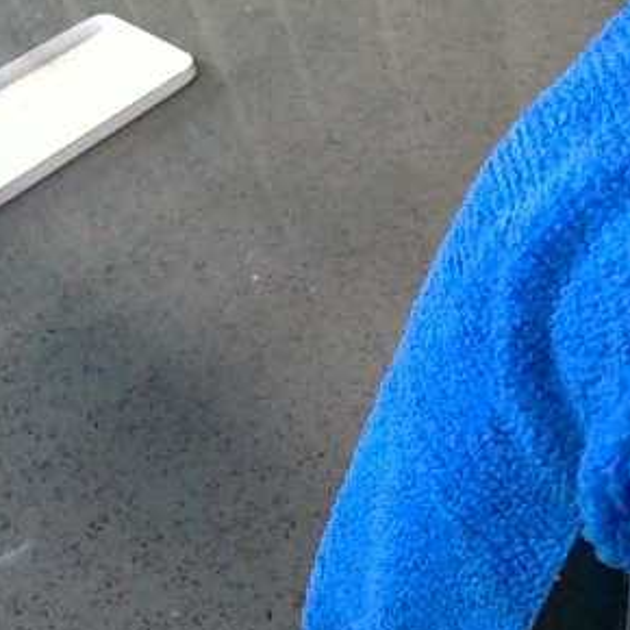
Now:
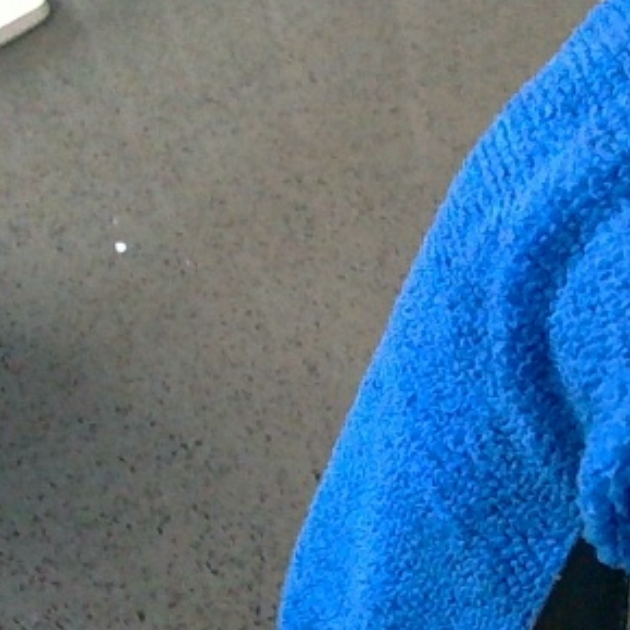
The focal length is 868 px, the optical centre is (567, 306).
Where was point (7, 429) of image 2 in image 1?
[154, 442]
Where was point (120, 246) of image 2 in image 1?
[254, 277]
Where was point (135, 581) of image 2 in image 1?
[264, 581]
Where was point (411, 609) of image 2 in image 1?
moved
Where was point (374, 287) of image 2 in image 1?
hidden
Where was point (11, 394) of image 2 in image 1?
[158, 411]
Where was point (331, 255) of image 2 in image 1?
hidden
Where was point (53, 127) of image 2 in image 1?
[197, 173]
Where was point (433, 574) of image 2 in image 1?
moved
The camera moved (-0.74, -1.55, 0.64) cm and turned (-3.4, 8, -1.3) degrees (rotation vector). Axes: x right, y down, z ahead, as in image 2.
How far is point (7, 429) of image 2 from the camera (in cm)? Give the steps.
Match in image 1: (154, 442)
Lens distortion: too large to triangulate
Depth by eye ≈ 34.2 cm
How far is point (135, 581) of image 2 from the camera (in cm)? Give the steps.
Match in image 1: (264, 581)
Lens distortion: small
With the camera's turn undone = (264, 581) rotated by (3.4, -8, 1.3) degrees = (121, 532)
Shift in y = 532 - 581 = -49 px
Pixels from centre = 532 - 306 = 226 px
Depth = (focal length * move down - pixels from centre * move ahead) / shift = (868 * (-1.55) - 226 * 0.64) / (-49) = (-1345.4 - 144.64) / (-49) = -1490.04 / (-49) = 30.4 cm
